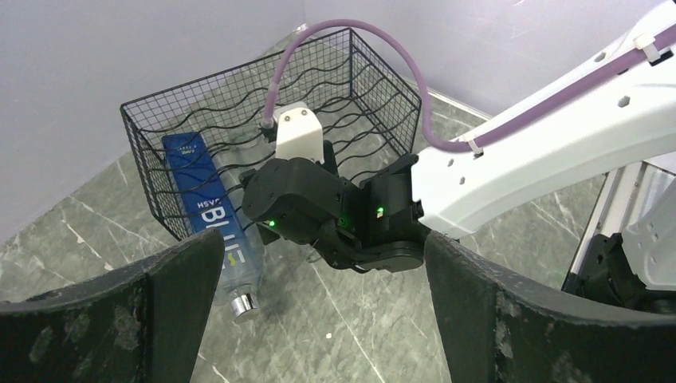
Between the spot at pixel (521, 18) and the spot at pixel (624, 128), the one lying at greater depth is the spot at pixel (521, 18).
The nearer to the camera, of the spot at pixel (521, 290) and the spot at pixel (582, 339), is the spot at pixel (582, 339).
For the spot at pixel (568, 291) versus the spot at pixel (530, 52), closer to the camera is the spot at pixel (568, 291).
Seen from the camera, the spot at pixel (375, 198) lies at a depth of 0.30 m.
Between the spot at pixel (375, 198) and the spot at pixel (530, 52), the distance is 0.46 m.
